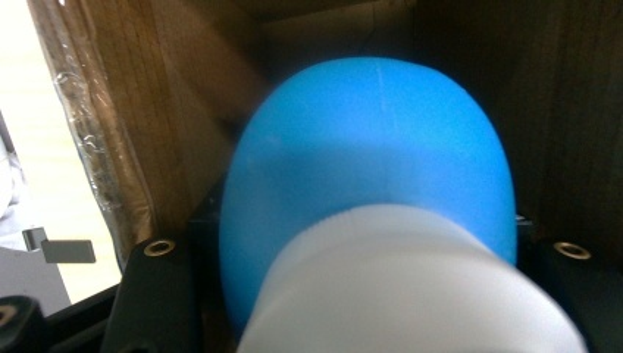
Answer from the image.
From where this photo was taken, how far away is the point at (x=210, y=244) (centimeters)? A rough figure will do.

9 cm or so.

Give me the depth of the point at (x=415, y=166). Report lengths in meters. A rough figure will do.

It's about 0.07 m away.

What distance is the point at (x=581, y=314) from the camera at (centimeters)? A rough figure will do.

Maybe 6 cm.

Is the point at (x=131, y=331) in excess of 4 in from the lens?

No

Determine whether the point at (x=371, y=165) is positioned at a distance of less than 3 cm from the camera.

No

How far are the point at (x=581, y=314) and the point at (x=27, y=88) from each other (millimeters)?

Approximately 327 mm.

